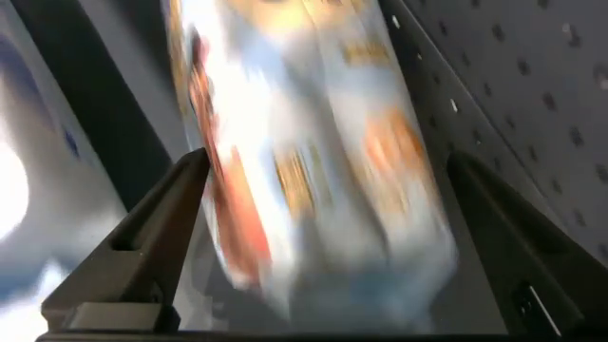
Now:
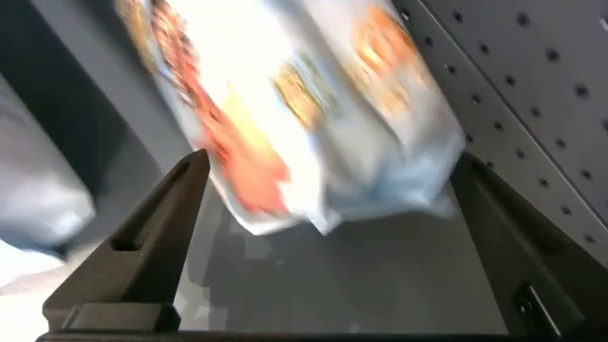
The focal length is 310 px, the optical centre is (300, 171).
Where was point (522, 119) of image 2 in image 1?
[520, 159]
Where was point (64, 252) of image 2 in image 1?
hidden
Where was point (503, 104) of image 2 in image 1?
[504, 144]
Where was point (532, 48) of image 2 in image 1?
[533, 95]
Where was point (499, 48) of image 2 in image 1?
[502, 92]
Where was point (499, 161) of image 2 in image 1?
hidden
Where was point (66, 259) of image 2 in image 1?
hidden
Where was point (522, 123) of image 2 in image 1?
[520, 163]
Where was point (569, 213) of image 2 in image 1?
hidden
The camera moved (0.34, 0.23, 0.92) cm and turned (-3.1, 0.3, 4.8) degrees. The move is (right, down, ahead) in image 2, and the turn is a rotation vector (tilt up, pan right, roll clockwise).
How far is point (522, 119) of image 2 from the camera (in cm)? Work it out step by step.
Match in image 1: (520, 159)
Lens distortion: small
Corrected for the turn = (520, 159) rotated by (3.1, -0.3, -4.8) degrees = (516, 124)
Shift in x = 516 - 522 = -6 px, too small to triangulate
Depth: about 19.6 cm
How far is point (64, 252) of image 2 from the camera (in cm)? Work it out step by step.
Match in image 1: hidden, so can't triangulate
Depth: about 14.3 cm
